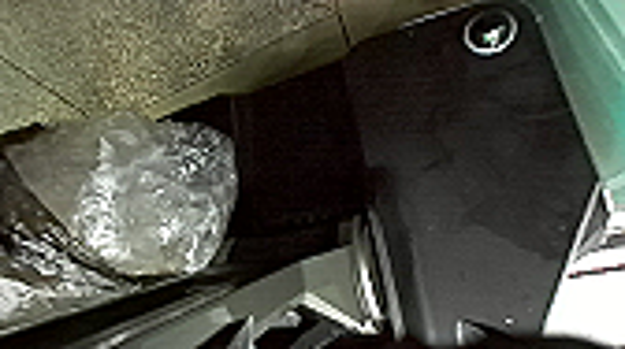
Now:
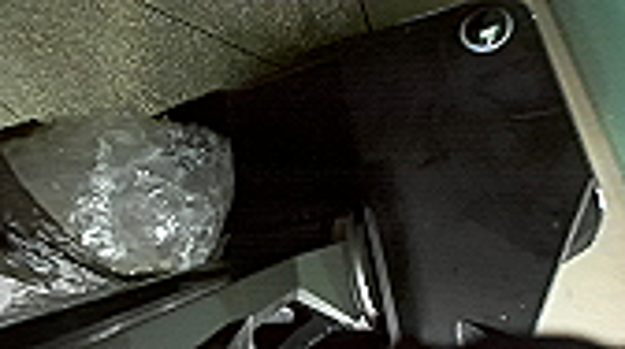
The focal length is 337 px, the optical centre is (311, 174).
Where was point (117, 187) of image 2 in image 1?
[120, 187]
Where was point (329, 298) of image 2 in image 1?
[334, 302]
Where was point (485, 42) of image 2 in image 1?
[489, 46]
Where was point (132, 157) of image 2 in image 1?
[135, 157]
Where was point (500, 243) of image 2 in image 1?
[506, 246]
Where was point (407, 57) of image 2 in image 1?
[410, 60]
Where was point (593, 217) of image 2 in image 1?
[600, 220]
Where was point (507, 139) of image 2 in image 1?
[512, 141]
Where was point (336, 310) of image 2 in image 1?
[342, 313]
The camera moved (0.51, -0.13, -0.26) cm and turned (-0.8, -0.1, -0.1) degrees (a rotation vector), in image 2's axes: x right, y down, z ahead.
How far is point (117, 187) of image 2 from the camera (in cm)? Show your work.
Same point in image 1: (120, 187)
Lens distortion: small
Corrected for the turn = (120, 187) rotated by (0.8, 0.1, 0.1) degrees = (121, 182)
Disparity in y = 182 - 187 = -5 px, too small to triangulate
Depth by eye ~ 25.9 cm
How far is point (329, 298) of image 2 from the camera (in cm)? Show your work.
Same point in image 1: (334, 302)
Lens distortion: small
Corrected for the turn = (334, 302) rotated by (0.8, 0.1, 0.1) degrees = (334, 297)
Disparity in x = 334 - 329 = 5 px, too small to triangulate
Depth by eye ~ 28.4 cm
